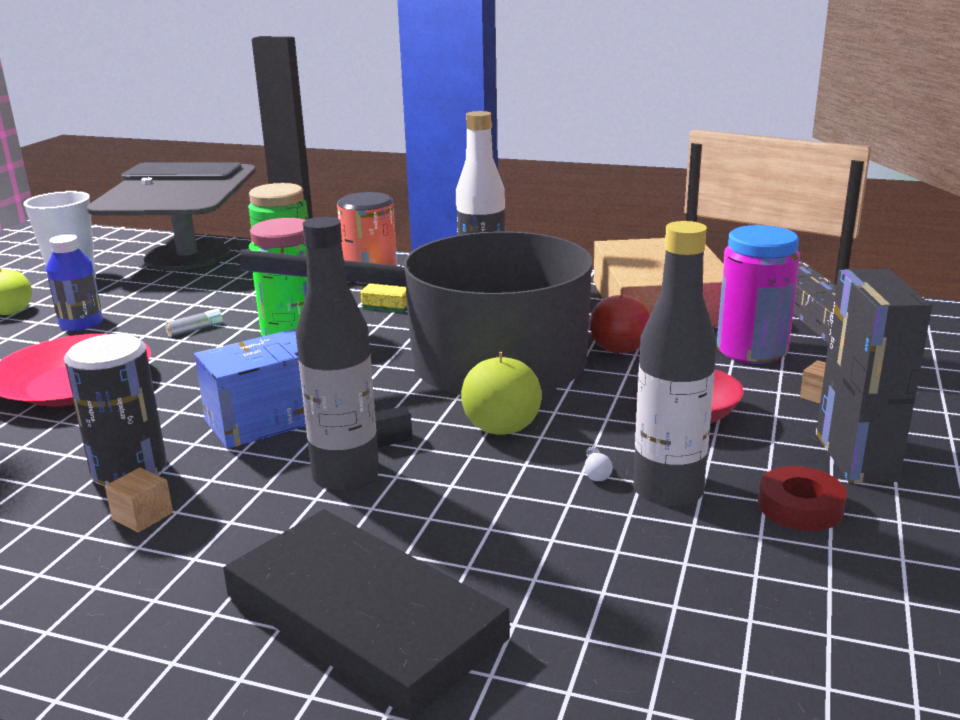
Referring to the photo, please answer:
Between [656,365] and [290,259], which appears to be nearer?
[656,365]

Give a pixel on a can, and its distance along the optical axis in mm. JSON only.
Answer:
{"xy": [115, 406], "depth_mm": 813}

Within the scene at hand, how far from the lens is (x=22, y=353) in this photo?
1.064 m

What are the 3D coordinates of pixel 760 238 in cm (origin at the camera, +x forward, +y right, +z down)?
(100.6, 29.2, -12.6)

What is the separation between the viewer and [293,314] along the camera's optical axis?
3.618 feet

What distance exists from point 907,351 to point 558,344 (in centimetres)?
33.5

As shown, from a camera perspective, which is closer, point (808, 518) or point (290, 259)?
point (808, 518)

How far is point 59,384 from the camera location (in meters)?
1.032

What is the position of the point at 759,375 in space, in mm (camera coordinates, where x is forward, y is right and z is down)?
(1020, 295, 16)

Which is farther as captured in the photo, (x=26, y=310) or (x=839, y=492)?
(x=26, y=310)

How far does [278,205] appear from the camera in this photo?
49.64 inches

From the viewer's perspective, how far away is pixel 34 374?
105.1 cm

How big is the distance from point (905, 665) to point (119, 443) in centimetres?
63.1

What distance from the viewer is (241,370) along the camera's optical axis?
88.8 cm

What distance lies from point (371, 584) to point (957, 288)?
357.4 cm

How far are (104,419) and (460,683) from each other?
392 millimetres

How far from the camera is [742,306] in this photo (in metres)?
1.019

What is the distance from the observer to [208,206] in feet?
4.161
